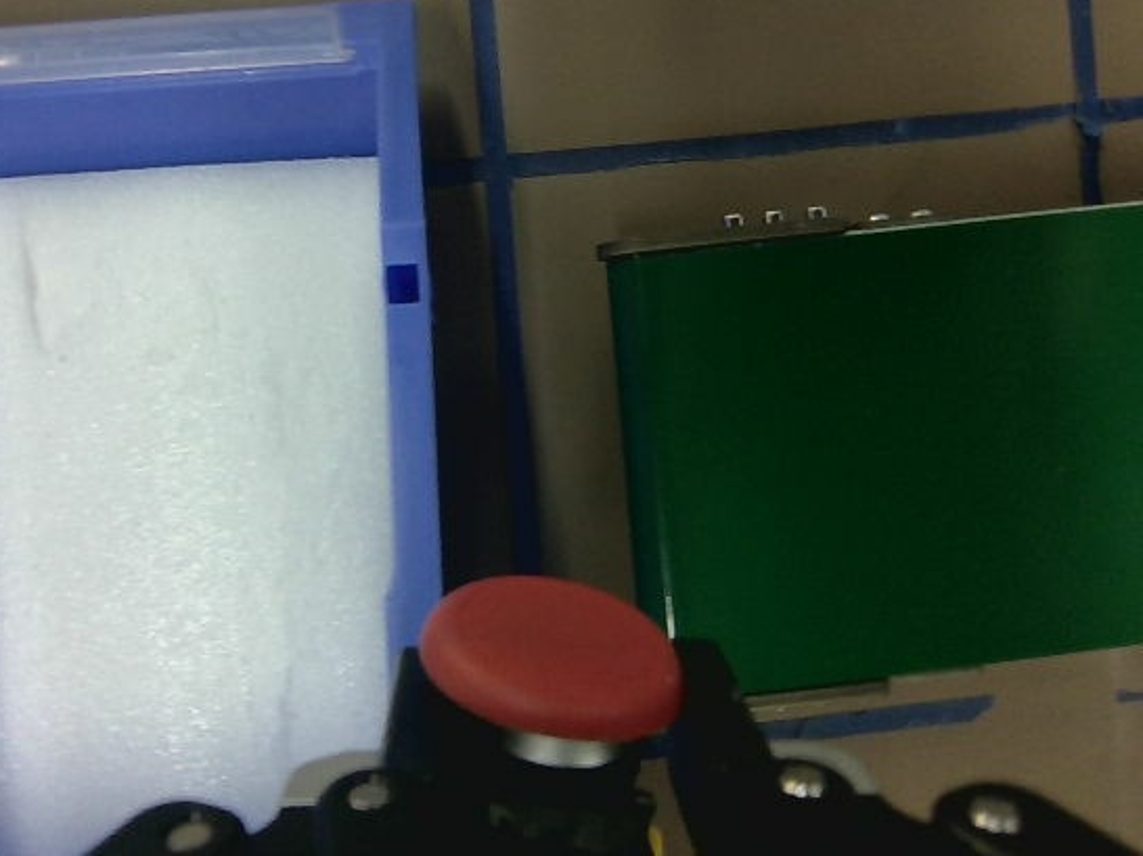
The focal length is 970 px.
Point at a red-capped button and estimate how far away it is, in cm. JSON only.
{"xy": [545, 656], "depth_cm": 14.5}
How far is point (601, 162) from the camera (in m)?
0.391
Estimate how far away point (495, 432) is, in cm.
39.0
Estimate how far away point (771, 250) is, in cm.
32.2
